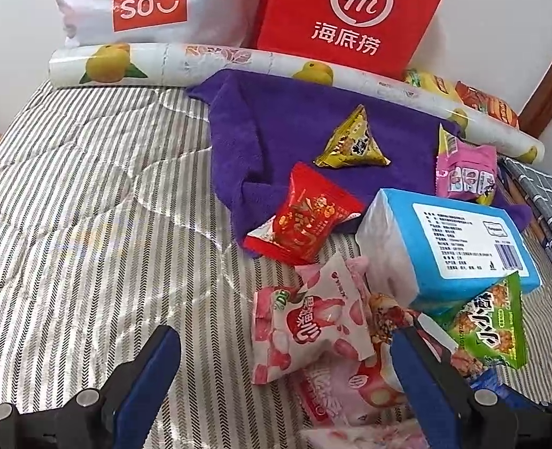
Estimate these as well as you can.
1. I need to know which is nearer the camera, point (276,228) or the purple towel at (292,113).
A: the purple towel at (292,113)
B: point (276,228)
B
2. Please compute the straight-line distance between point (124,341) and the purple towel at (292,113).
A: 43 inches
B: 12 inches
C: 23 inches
B
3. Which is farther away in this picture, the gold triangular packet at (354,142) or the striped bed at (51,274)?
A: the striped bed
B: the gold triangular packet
B
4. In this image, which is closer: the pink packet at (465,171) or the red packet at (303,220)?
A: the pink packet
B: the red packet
B
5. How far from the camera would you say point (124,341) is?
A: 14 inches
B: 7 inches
B
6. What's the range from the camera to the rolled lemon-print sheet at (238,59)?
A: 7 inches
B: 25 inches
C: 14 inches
C
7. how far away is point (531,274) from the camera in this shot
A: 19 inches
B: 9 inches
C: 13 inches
B
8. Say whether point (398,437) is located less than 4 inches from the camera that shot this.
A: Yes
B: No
B
